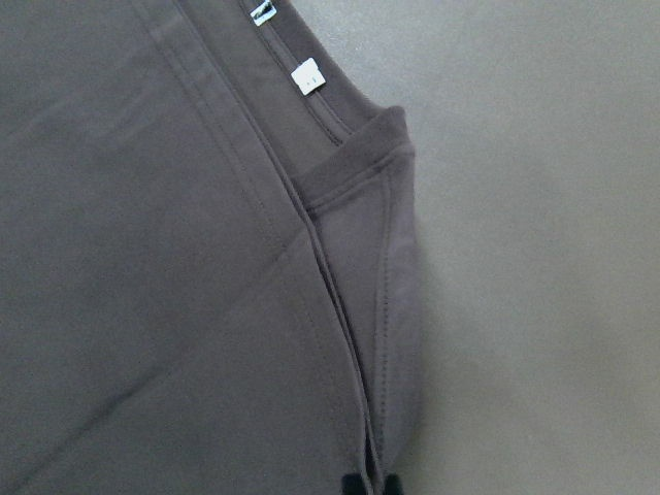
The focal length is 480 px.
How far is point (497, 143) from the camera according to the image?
0.229 m

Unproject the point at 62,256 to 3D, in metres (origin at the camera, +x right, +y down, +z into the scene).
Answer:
(-0.142, 0.005, 0.251)

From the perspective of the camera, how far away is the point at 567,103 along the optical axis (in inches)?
8.99

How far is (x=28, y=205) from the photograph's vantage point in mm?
258

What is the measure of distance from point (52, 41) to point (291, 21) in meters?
0.141

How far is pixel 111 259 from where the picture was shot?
24.8 centimetres

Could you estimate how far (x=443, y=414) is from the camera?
209 millimetres

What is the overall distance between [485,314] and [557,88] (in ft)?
0.378

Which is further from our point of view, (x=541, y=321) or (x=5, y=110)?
(x=5, y=110)

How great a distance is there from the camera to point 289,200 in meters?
0.233

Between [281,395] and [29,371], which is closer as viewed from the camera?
[281,395]

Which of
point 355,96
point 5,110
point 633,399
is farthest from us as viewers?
point 5,110

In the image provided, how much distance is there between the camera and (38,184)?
0.259 meters

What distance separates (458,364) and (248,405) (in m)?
0.097

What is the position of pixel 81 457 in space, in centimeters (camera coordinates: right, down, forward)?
(-11.8, 10.0, 22.5)

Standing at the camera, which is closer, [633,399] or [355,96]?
[633,399]

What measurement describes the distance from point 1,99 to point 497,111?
272mm

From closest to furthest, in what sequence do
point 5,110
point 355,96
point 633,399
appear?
point 633,399 < point 355,96 < point 5,110

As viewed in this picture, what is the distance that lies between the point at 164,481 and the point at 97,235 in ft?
0.416

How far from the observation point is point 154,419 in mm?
225

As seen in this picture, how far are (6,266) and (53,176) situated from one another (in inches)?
2.10

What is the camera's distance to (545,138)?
0.743 ft

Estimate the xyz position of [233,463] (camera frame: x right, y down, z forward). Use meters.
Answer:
(-0.044, 0.098, 0.214)
